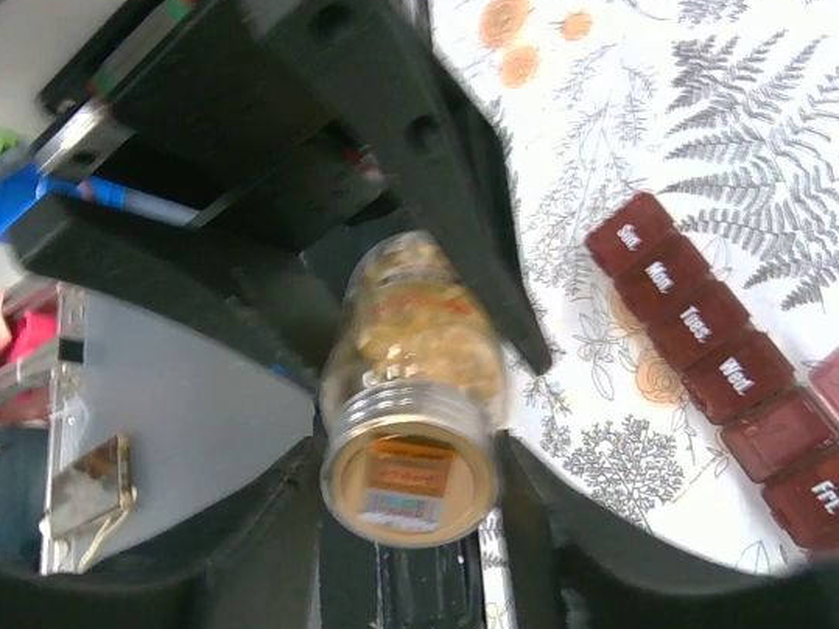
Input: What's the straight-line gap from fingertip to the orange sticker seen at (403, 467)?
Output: 0.6 in
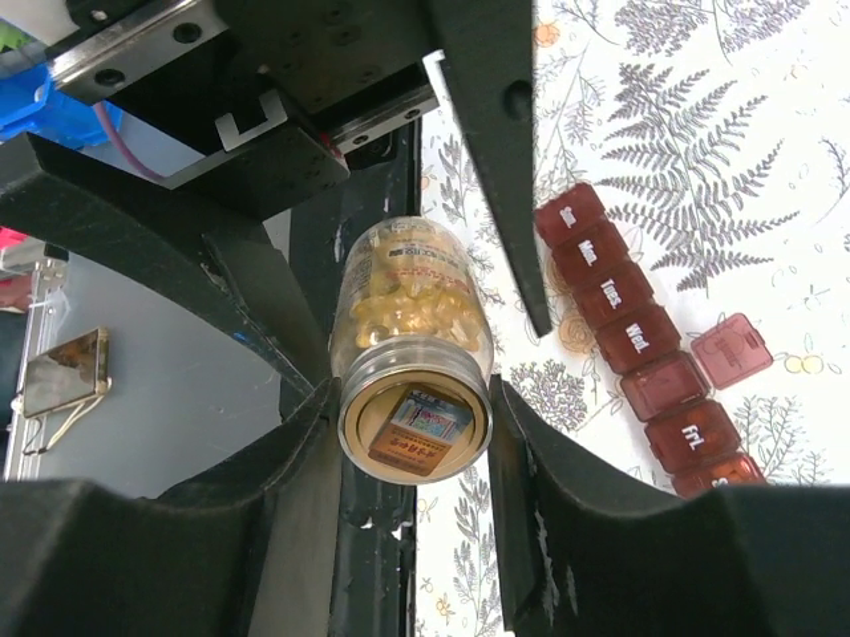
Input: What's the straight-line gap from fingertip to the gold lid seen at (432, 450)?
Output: 0.7 in
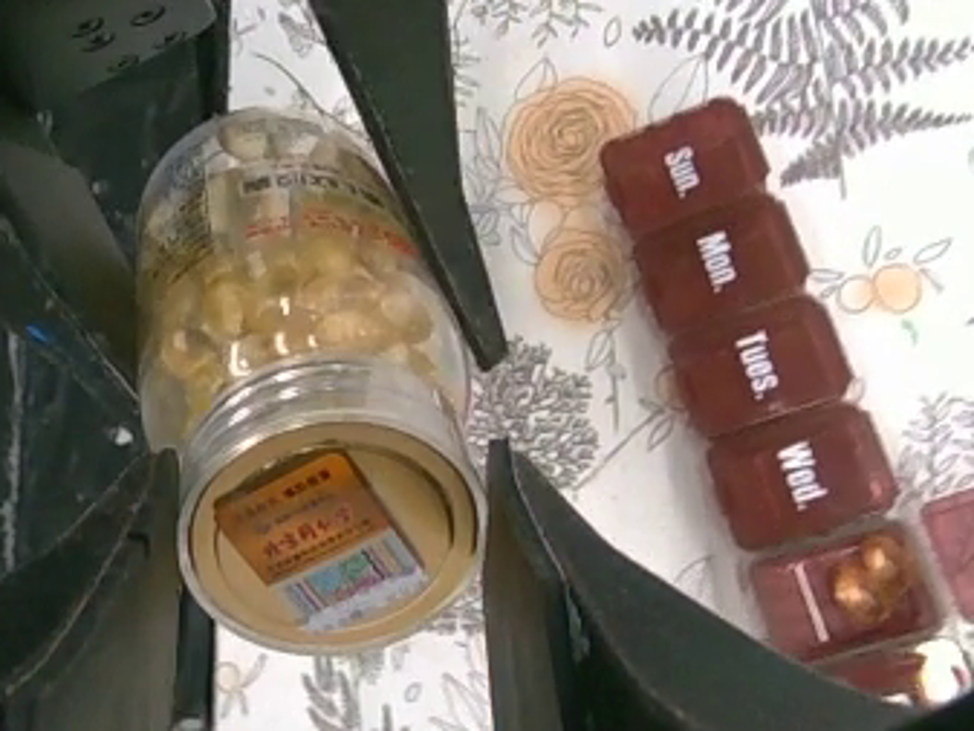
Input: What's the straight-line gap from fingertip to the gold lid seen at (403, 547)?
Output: 0.5 in
